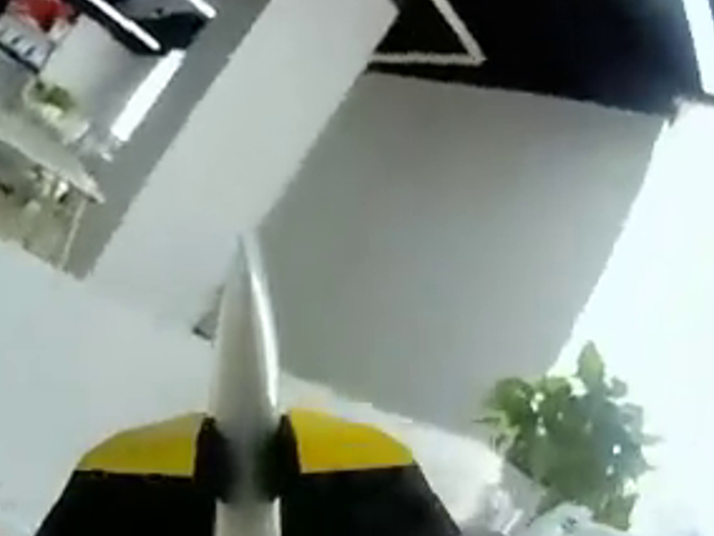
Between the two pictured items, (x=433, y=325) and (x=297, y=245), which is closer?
(x=433, y=325)

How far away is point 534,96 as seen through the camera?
300.2 cm

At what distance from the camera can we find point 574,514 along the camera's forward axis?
0.789 meters

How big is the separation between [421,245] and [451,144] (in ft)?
2.241

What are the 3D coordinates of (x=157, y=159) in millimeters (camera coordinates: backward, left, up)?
(-2513, 1001, 535)

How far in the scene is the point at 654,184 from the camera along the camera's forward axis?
2.424m

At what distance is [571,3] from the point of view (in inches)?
91.30

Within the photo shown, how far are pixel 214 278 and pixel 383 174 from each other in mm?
1308

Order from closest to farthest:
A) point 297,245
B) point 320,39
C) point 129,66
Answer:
point 320,39, point 297,245, point 129,66

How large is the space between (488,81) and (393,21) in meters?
0.752

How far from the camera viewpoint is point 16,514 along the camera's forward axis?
10.60 inches

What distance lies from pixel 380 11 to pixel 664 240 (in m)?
2.051

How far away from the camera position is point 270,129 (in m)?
2.766

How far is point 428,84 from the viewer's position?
11.757 feet

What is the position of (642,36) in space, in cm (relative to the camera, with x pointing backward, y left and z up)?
(-225.2, -151.4, 104.8)

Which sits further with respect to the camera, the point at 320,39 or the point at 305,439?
the point at 320,39

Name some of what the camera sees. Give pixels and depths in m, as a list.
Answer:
- thin white blade [245, 368]: 0.103 m
- potted plant [569, 418]: 0.864 m

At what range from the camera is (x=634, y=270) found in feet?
7.774
